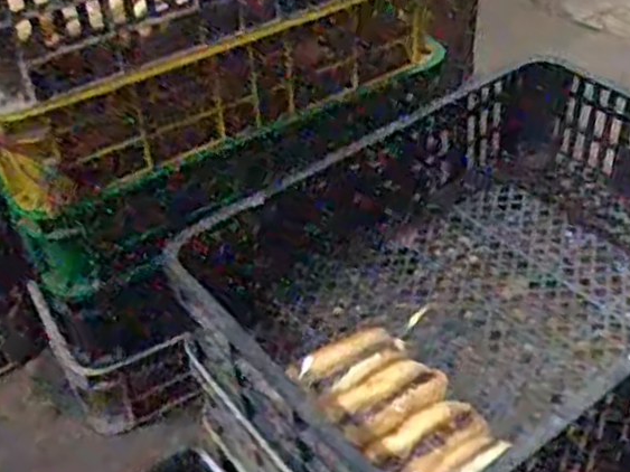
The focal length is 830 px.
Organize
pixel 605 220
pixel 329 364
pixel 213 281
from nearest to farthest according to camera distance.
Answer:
pixel 329 364
pixel 213 281
pixel 605 220

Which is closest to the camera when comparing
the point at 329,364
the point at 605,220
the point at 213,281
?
the point at 329,364

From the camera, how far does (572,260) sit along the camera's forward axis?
104.1cm

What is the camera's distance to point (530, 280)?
102.6 centimetres

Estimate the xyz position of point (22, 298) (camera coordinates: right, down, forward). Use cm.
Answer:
(-45.8, 9.7, 130.9)

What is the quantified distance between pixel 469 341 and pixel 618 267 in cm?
22.4

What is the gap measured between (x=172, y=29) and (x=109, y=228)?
282 millimetres

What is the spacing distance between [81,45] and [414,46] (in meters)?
0.456

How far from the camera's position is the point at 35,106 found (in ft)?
2.938

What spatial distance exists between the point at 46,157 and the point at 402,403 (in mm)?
494

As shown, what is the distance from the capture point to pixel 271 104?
1041 mm

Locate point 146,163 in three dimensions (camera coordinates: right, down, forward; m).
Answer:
(-0.208, -0.089, 1.017)

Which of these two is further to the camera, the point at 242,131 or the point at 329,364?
the point at 242,131

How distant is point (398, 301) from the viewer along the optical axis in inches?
39.46

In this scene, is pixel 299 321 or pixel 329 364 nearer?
pixel 329 364

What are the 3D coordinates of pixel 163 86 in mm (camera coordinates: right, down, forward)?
(-178, -176, 968)

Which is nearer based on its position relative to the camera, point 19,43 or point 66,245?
point 19,43

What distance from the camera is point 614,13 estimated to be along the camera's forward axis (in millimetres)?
2286

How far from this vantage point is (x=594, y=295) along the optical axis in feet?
3.241

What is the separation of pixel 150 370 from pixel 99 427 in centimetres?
11.4

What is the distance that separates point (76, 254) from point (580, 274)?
0.632 meters

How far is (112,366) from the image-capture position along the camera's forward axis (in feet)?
3.885

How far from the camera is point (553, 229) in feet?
3.547
